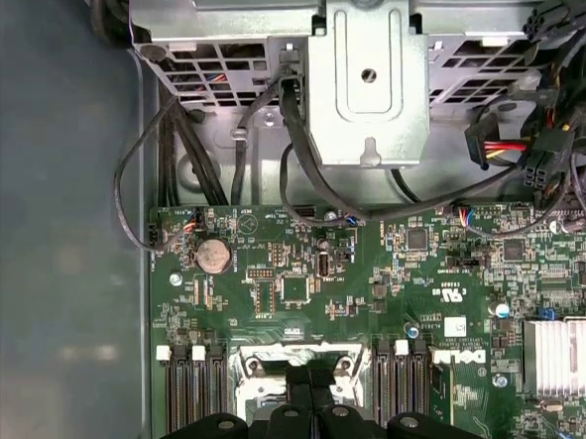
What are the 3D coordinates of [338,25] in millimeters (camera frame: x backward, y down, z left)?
(-160, -78, -18)

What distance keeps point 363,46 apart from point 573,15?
0.08 meters

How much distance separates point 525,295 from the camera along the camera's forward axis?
0.24 meters

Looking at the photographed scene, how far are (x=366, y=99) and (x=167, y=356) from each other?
0.17 meters

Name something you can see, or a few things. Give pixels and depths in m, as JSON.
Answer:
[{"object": "finned heatsink", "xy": [562, 358], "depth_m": 0.226}, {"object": "metal drive cage", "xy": [369, 77], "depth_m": 0.161}]

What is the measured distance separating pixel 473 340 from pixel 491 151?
0.11 m

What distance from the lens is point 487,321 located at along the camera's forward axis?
9.30 inches

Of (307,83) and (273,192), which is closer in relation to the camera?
(307,83)

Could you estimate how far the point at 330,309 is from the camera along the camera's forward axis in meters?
0.24

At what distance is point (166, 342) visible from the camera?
235 millimetres

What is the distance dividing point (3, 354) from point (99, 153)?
99 mm

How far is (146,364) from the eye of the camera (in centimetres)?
23.0

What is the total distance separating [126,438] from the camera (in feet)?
0.67

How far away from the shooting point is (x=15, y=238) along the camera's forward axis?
125mm

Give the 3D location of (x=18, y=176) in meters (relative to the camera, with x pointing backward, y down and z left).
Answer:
(-0.128, -0.014, 0.092)

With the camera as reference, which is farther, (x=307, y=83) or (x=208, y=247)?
(x=208, y=247)

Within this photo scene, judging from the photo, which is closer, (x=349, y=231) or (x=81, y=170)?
(x=81, y=170)

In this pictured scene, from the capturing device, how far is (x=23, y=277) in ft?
0.42
